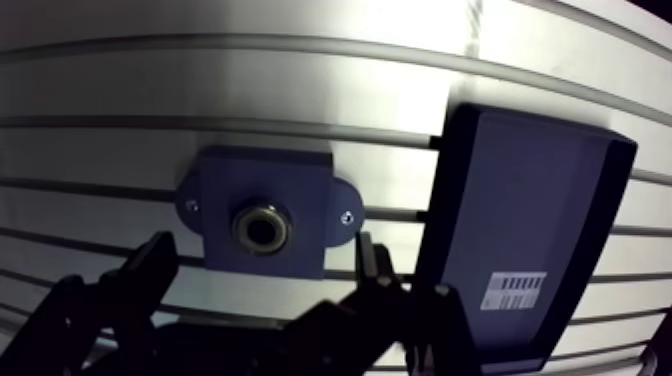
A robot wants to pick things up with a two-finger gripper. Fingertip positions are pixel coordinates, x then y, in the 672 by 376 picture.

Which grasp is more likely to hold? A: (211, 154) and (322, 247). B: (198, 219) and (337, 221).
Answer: B

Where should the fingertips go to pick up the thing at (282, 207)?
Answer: [[196, 203], [340, 215]]

